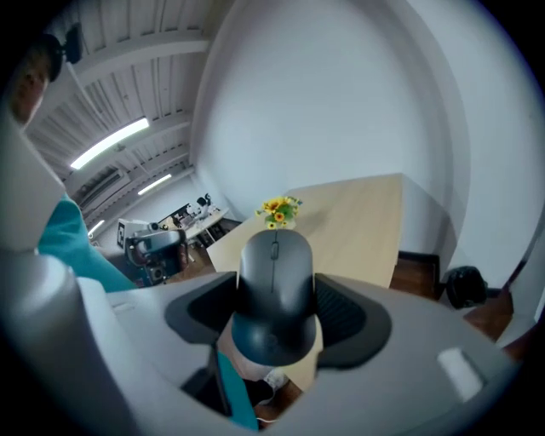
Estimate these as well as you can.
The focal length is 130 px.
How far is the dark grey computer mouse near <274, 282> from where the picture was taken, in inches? 3.0 inches
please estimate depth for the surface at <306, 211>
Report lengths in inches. 28.3 inches
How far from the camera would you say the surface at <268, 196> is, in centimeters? 179.2 centimeters
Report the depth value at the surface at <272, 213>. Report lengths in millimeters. 531 millimeters
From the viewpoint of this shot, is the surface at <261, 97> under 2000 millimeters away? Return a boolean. true
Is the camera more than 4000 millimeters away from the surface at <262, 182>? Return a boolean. false
